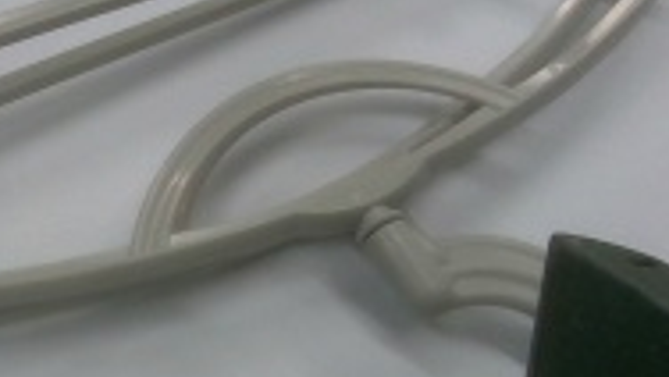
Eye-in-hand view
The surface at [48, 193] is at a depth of 230 millimeters.
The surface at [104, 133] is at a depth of 248 millimeters.
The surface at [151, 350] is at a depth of 199 millimeters.
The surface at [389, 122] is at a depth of 260 millimeters.
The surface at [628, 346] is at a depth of 89 millimeters.
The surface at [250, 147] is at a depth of 248 millimeters.
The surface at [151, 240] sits 204 millimeters from the camera.
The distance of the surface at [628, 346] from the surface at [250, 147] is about 172 millimeters.
